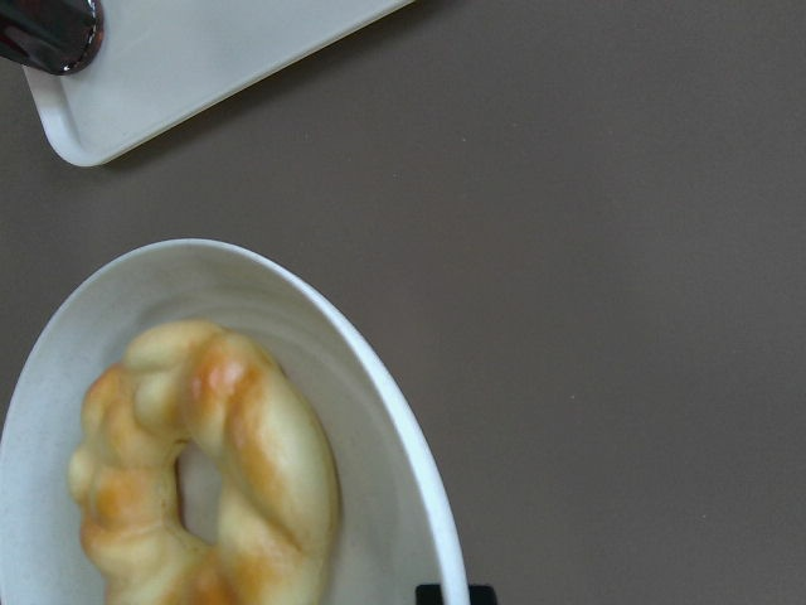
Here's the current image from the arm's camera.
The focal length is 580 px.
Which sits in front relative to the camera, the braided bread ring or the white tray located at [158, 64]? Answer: the braided bread ring
